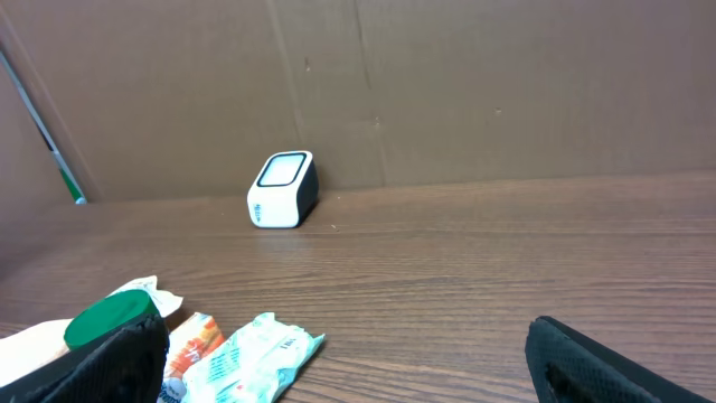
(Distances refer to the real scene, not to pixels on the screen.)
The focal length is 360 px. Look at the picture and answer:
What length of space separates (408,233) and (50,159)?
1051 millimetres

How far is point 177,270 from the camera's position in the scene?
524 millimetres

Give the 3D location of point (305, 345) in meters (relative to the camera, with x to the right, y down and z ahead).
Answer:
(-0.044, 0.130, 0.324)

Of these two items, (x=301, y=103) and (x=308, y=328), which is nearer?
(x=308, y=328)

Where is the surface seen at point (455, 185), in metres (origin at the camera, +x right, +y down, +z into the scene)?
(0.172, -0.025, 0.616)

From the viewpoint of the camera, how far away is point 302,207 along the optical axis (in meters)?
0.58

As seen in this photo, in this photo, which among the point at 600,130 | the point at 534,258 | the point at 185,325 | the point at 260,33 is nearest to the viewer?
the point at 185,325

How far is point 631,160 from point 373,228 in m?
0.39

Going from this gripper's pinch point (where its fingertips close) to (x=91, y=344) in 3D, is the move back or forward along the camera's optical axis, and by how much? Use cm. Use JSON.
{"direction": "back", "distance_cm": 2.1}

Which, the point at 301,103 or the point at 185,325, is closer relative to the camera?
the point at 185,325

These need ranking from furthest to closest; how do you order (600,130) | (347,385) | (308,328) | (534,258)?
(600,130), (534,258), (308,328), (347,385)

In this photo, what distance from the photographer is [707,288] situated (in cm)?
32.2

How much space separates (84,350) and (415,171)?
23.46 inches

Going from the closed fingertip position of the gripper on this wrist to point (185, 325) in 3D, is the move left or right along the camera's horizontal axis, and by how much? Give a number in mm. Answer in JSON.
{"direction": "left", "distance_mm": 152}

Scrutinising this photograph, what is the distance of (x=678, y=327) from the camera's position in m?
0.29

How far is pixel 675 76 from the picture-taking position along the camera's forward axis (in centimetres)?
47.2

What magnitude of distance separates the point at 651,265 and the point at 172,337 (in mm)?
460

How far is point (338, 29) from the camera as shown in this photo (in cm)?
57.1

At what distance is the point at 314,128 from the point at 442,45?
256 mm

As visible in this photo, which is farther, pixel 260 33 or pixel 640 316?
pixel 260 33

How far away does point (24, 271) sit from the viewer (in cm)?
61.7

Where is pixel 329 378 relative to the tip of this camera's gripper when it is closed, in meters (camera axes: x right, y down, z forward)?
(-0.021, 0.118, 0.213)

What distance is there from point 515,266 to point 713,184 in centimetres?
31.9

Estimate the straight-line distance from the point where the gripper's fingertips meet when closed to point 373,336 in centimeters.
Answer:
26.5

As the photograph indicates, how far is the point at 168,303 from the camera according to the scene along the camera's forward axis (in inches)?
16.28

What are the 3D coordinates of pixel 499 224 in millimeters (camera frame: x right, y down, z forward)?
(191, 33, 478)

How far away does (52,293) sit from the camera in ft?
1.73
